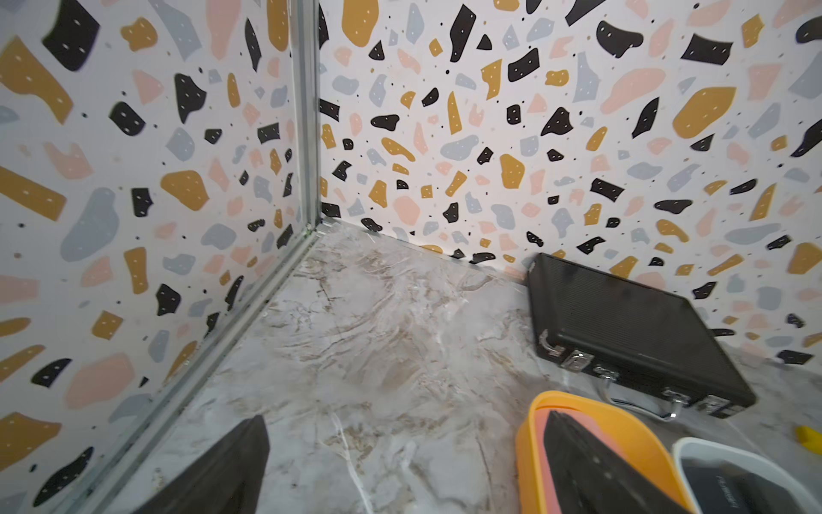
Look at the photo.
Should you shift left or right to be lined up with the yellow tub located at (623, 432)? -> Right
Advance the TCP 40 centimetres along its approach direction: would it remain short of the yellow tub located at (623, 432)? -> No
